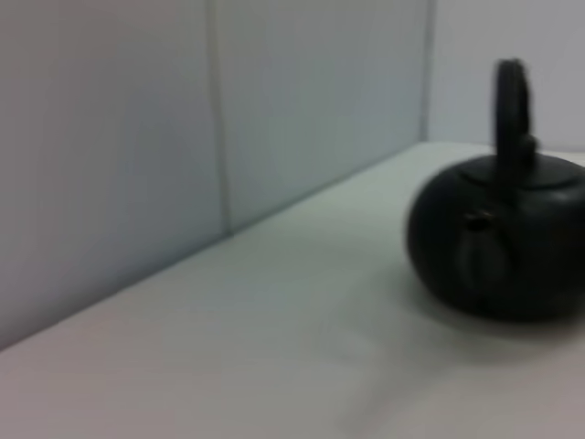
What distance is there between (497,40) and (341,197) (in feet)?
1.123

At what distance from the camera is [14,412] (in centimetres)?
31.9

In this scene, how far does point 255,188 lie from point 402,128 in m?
0.327

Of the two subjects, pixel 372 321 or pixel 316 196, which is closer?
pixel 372 321

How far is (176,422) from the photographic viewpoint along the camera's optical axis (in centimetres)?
29.5

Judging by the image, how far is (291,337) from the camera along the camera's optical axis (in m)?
0.367

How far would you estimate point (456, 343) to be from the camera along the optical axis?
0.356 metres

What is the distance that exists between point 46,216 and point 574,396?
14.24 inches

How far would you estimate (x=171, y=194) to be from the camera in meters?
0.497

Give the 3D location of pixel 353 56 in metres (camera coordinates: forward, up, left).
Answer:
(0.681, 0.202, -0.081)

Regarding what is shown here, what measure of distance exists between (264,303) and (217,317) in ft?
0.123

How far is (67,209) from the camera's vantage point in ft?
1.383

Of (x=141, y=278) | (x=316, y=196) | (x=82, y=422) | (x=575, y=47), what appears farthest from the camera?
(x=575, y=47)

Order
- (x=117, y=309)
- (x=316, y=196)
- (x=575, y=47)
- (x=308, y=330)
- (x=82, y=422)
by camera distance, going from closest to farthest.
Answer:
1. (x=82, y=422)
2. (x=308, y=330)
3. (x=117, y=309)
4. (x=316, y=196)
5. (x=575, y=47)

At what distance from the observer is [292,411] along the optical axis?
300 millimetres

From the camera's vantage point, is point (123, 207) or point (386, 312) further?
point (123, 207)

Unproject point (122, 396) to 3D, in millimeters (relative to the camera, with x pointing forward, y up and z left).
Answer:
(320, -100, 93)

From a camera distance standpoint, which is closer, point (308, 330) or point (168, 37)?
point (308, 330)

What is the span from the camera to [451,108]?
0.839m

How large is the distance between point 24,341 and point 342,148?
1.415 feet

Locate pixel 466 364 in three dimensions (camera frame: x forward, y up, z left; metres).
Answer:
(0.335, -0.085, -0.107)

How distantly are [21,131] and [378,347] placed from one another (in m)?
0.280

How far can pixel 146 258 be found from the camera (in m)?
0.486
